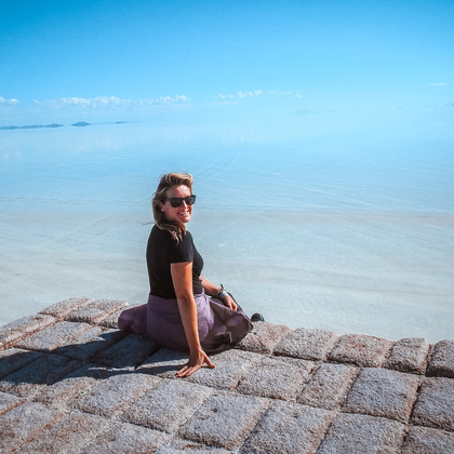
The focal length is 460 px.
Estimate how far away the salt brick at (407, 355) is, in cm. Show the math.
Opposite edges: (390, 350), (428, 358)
True size ≈ 30.3 cm
Size in the image = √((428 - 390)² + (358 - 350)²) = 39 px
Depth = focal length × true size / size in the image = 460 × 30.3 / 39 = 357.4 cm
